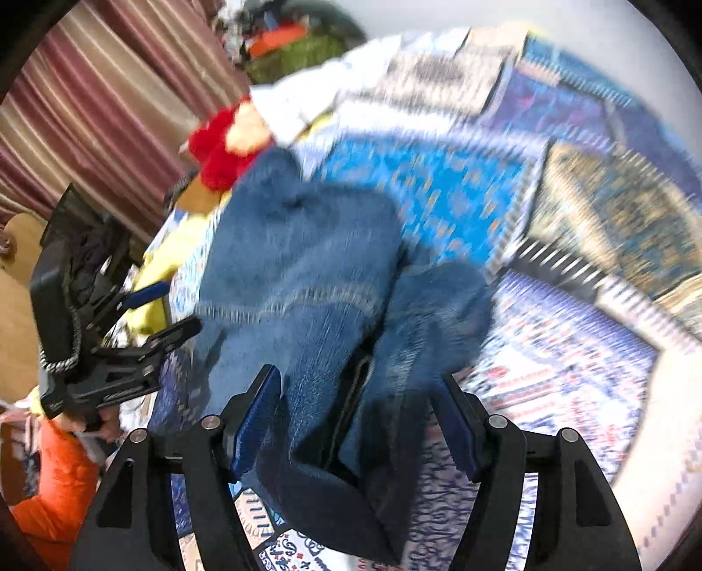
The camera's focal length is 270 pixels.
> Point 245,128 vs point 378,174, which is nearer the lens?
point 378,174
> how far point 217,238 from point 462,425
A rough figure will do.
roughly 25 centimeters
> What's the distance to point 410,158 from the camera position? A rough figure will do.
roughly 26 centimeters
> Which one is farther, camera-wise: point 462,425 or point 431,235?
point 431,235
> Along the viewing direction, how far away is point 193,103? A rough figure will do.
roughly 110 centimeters
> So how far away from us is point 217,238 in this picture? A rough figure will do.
roughly 24 centimeters
